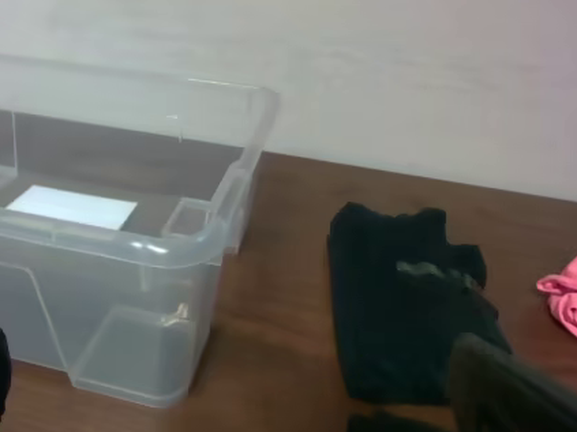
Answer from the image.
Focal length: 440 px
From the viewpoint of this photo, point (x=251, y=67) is 57.5 centimetres away.
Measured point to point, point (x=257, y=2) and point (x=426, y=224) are 33.5 centimetres apart.
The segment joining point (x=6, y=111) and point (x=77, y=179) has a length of 10.7 centimetres.
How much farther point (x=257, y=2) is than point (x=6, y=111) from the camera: 9.3 centimetres.
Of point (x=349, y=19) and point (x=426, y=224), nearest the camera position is point (x=426, y=224).
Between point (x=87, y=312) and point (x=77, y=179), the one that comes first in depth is point (x=87, y=312).
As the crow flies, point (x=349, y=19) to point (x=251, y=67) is 13.3 centimetres.
